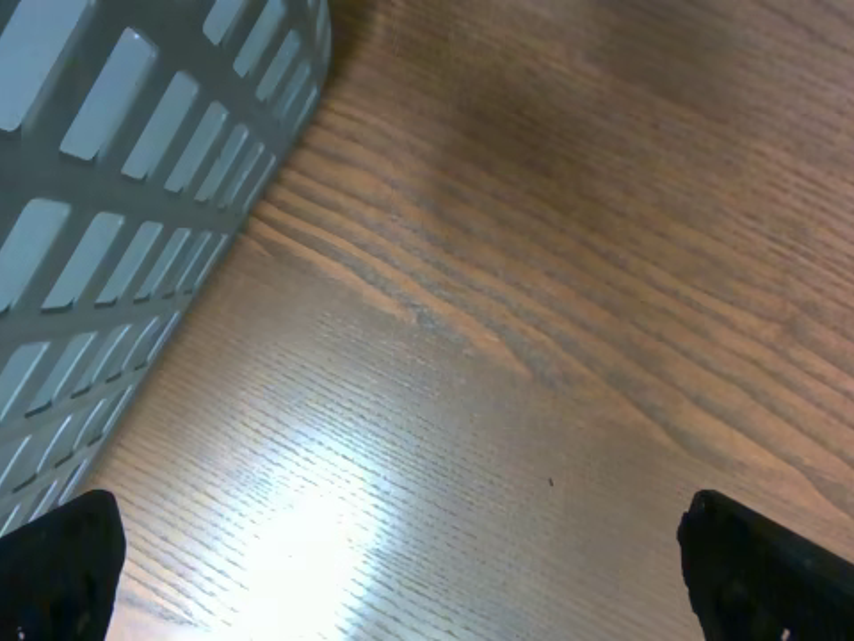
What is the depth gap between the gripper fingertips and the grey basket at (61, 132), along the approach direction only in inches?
1.5
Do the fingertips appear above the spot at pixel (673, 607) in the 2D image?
yes
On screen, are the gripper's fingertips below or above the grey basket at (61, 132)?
below
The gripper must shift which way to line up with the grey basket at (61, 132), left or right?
left
